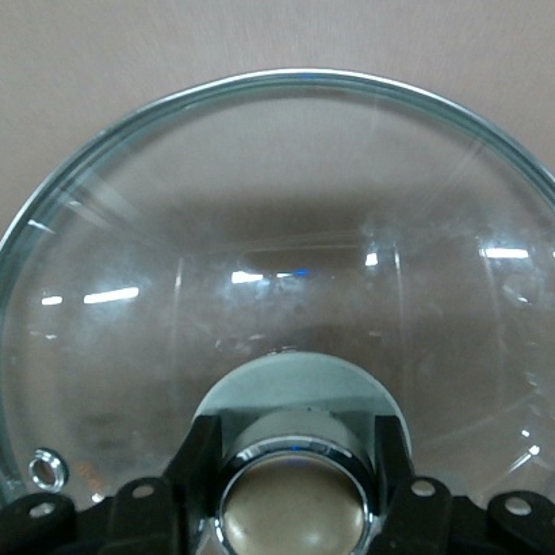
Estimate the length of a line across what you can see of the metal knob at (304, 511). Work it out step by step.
Physical size ≈ 3.6 cm
Endpoints: (222, 511), (362, 511)
Size in the image = 362 − 222 = 140 px
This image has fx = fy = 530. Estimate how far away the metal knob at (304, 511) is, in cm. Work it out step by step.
Distance from the camera = focal length × physical size / size in the image = 530 × 3.6 / 140 = 13.6 cm
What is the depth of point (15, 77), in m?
0.179
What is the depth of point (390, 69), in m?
0.185
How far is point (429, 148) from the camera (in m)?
0.187
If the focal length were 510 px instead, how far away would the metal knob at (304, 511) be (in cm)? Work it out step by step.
Distance from the camera = focal length × physical size / size in the image = 510 × 3.6 / 140 = 13.1 cm
